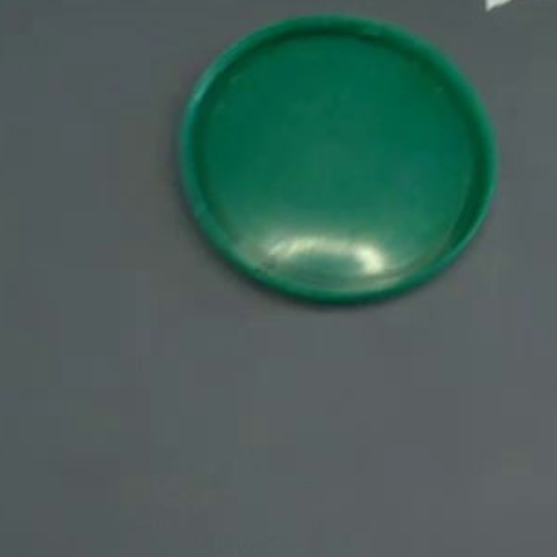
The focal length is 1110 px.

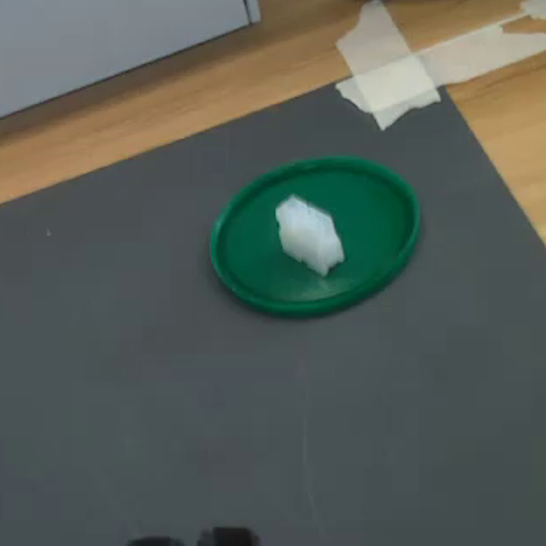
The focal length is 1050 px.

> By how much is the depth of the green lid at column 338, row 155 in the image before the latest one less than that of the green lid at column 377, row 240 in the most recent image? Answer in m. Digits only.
0.116
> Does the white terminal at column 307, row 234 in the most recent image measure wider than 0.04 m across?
no
